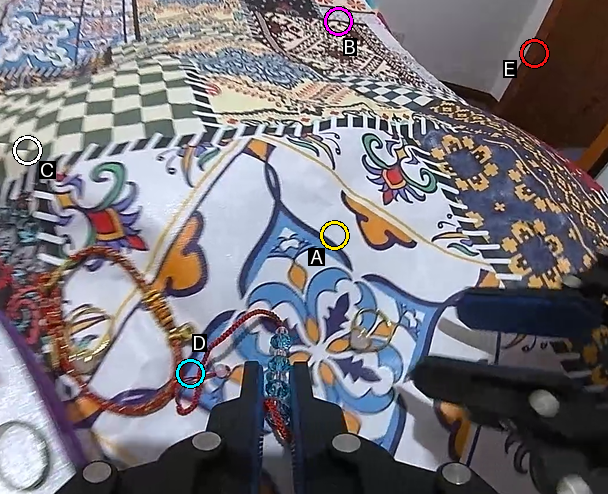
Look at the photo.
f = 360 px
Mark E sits 1480 millimeters from the camera.
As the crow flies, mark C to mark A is 151 millimeters.
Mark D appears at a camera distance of 114 millimeters.
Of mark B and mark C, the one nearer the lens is mark C.
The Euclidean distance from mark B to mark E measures 1716 millimeters.
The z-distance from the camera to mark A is 151 millimeters.
